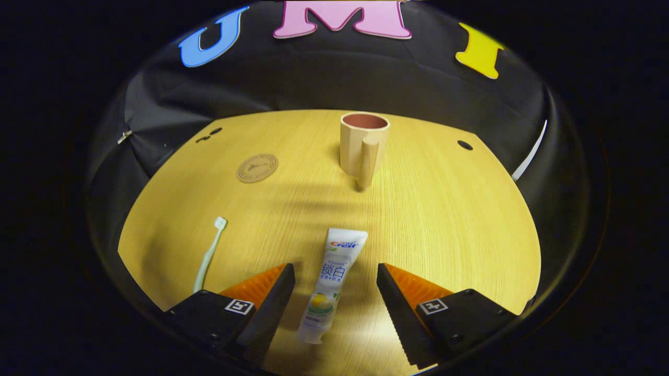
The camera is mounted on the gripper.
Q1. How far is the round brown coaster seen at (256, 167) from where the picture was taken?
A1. Close to 12.5 inches.

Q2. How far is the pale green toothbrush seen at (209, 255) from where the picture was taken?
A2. Close to 7.2 inches.

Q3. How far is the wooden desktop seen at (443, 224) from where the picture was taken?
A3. Close to 8.7 inches.

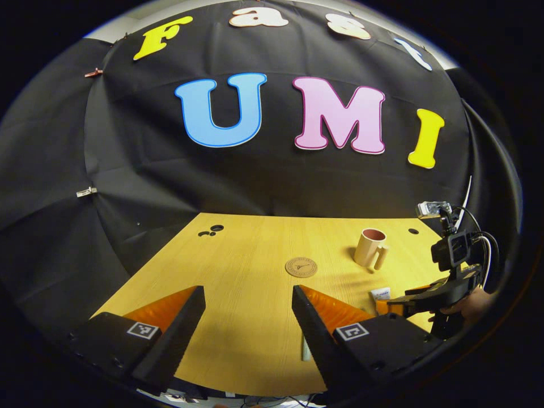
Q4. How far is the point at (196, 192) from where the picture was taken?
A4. Close to 27.3 inches.

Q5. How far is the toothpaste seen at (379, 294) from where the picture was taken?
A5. Close to 13.2 inches.

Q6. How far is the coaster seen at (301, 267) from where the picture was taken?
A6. Close to 18.2 inches.

